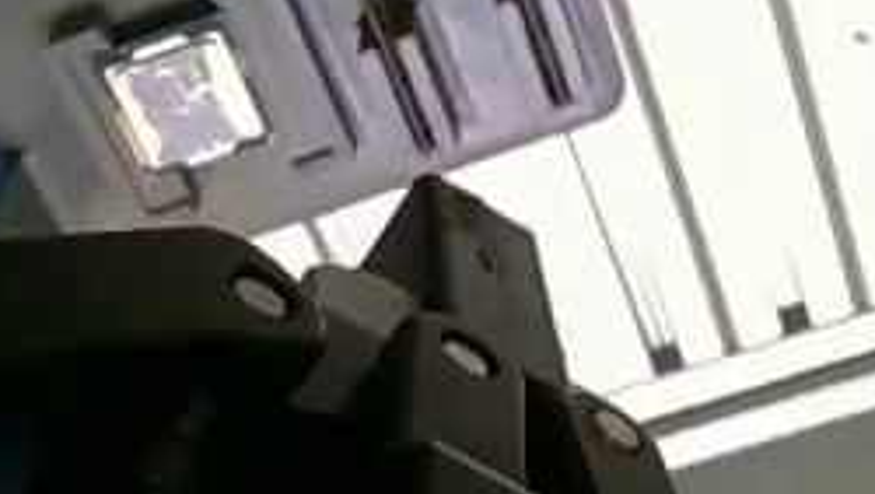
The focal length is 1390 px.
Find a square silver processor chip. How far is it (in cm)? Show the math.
Pixel: (183, 99)
Opposite edges: (157, 36), (208, 159)
Size in the image = √((208 − 157)² + (159 − 36)²) = 133 px
Real size ≈ 3.4 cm
Depth = focal length × real size ÷ size in the image = 1390 × 3.4 ÷ 133 = 35.5 cm
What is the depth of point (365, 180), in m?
0.378
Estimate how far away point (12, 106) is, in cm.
36.9
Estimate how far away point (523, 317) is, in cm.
14.0
